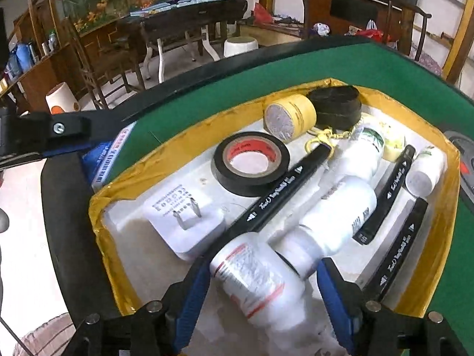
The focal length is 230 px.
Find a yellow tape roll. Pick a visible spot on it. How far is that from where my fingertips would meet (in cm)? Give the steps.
Where the fingertips would meet: pixel (265, 263), depth ≈ 12.9 cm
Yellow tape roll: pixel (290, 117), depth ≈ 19.4 cm
Ahead = object depth − fingertip depth = 19.4 − 12.9 = 6.5 cm
Right of the fingertips ≈ 2.3 cm
Down from the fingertips ≈ -11.4 cm
Total distance = √(ahead² + right² + down²) = √(6.5² + 2.3² + (-11.4)²) = 13.3 cm
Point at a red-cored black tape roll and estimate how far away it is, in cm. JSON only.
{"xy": [250, 164], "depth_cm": 19.9}
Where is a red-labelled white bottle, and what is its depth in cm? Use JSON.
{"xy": [254, 281], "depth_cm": 10.7}
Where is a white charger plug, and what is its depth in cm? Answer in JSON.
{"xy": [185, 222], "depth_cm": 13.9}
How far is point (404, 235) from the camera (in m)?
0.15
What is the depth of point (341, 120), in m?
0.21
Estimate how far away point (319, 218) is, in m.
0.14
